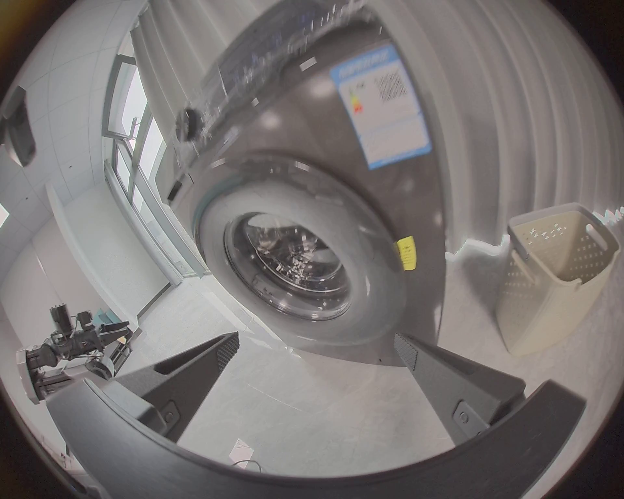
Of point (238, 138) and point (314, 371), the more distant from the viewpoint is point (314, 371).
The camera sees point (178, 299) at a depth of 81.8 in.
From the lens, point (165, 287) is about 113.1 in away.
